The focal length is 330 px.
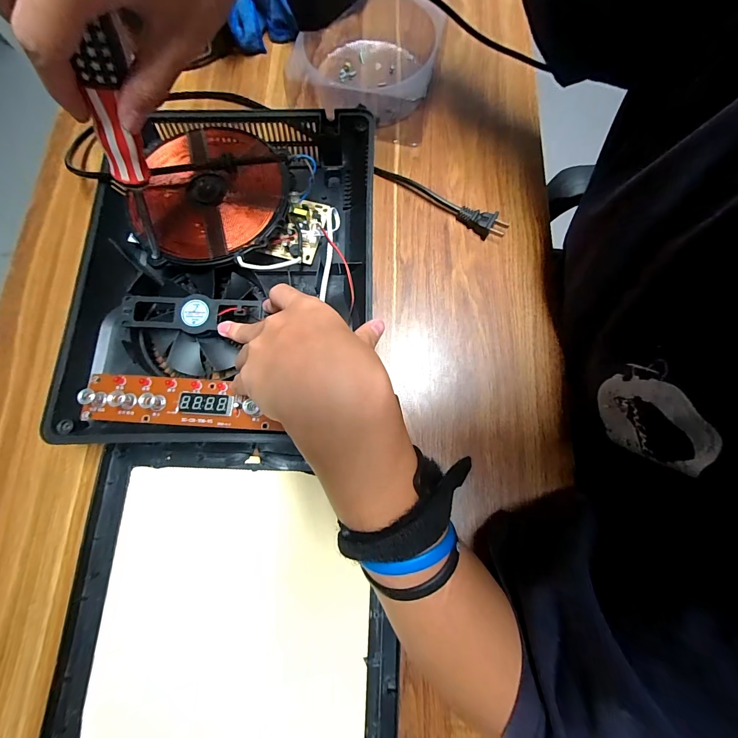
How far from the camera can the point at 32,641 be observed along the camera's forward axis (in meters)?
0.286

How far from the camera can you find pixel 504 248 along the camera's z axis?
0.370 metres

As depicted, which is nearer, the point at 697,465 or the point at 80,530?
the point at 697,465

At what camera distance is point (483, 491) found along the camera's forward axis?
1.016 feet

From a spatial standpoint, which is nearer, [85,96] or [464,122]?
[85,96]

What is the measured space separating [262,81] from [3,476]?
538 mm

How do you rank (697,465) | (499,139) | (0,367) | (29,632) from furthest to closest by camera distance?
(499,139), (0,367), (29,632), (697,465)

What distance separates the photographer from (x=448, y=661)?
0.195 m

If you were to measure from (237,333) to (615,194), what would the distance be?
0.319 meters

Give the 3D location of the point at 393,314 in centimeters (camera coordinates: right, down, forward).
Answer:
(2.6, -5.7, 35.0)

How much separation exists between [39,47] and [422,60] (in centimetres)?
42.9

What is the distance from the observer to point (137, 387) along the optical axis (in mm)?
285

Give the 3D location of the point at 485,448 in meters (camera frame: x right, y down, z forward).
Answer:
(0.112, 0.076, 0.320)

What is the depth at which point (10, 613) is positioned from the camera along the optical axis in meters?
0.292

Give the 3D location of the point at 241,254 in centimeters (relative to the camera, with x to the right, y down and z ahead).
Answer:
(-12.1, -10.9, 31.7)

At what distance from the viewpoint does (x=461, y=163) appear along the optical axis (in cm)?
39.4

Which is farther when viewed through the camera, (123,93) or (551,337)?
(551,337)

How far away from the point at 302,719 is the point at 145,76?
50.3cm

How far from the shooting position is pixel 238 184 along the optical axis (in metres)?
0.337

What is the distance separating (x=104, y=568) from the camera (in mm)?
294

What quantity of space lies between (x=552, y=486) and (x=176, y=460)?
35.3 centimetres

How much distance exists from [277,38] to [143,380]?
48.0 cm

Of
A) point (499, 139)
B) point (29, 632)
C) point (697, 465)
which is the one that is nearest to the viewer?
point (697, 465)
